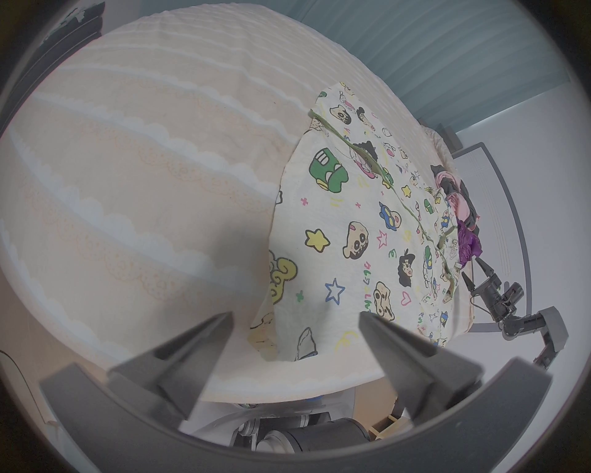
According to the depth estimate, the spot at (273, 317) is 100 millimetres from the camera.
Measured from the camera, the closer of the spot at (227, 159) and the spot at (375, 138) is the spot at (227, 159).
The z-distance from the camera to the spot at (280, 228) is 119 millimetres.
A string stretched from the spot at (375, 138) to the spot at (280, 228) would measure 295 millimetres.
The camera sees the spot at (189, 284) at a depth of 84 millimetres.
